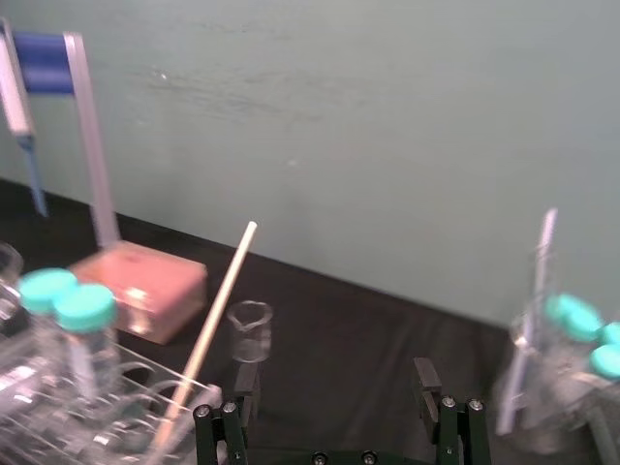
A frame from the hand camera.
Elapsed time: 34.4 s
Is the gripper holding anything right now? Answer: No, it's open and empty.
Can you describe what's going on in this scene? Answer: This looks like a lab-style setup on a black surface in front of a plain grey-green wall. On the left are a clear rack with teal-capped tubes, a wooden stick and a pipette hanging from a stand, with a small clear beaker nearby. On the right is a blurry group of clear items with more teal caps, and the dark gripper fingers show at the bottom.
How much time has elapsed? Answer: 34.4 s
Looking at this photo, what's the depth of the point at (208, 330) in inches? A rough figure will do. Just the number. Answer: 10
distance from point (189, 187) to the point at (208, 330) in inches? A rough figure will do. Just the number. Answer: 29
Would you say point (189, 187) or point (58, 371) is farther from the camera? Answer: point (189, 187)
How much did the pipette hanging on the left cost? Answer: I can't tell its price from the photo.
